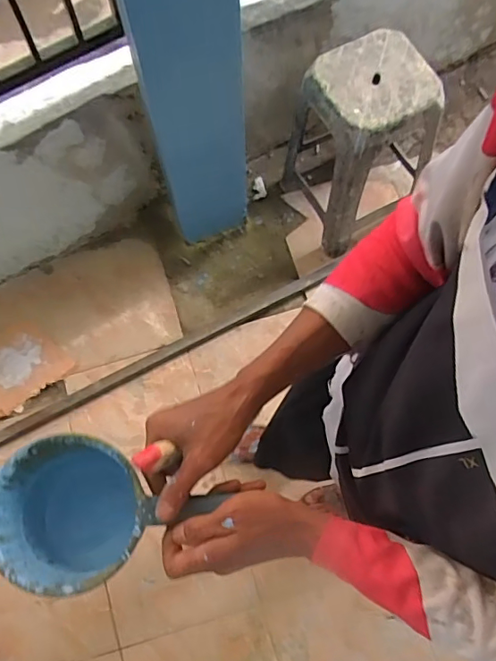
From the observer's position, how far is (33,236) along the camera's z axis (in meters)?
1.542

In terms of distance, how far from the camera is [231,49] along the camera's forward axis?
57.81 inches

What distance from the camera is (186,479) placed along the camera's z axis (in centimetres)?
41.2

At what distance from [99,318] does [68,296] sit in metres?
0.118

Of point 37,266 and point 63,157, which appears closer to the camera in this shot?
point 63,157

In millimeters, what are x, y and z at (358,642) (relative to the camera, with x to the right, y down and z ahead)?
(281, 793, 1164)

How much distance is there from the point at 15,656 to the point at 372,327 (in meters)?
1.361

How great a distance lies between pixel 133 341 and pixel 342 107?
860 mm

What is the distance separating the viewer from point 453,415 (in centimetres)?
33.3

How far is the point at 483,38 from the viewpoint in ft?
6.231

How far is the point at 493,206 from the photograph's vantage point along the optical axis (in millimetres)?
304

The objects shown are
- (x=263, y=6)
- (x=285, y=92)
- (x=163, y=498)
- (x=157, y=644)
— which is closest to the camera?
(x=163, y=498)

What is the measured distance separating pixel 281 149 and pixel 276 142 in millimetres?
42

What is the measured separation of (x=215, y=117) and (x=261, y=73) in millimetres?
168

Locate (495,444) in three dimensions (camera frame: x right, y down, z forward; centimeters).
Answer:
(15.2, 7.2, 30.1)

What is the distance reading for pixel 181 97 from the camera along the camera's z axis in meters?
1.457

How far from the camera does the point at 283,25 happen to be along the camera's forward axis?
146.3cm

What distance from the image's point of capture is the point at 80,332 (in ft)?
5.421

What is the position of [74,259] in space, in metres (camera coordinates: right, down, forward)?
(-0.560, -0.209, 1.669)

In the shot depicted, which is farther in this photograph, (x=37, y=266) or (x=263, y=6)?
(x=37, y=266)

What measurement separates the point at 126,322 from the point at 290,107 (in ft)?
2.777

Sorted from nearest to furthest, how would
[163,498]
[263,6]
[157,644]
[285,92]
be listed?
1. [163,498]
2. [157,644]
3. [263,6]
4. [285,92]

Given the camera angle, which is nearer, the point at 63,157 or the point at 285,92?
the point at 63,157
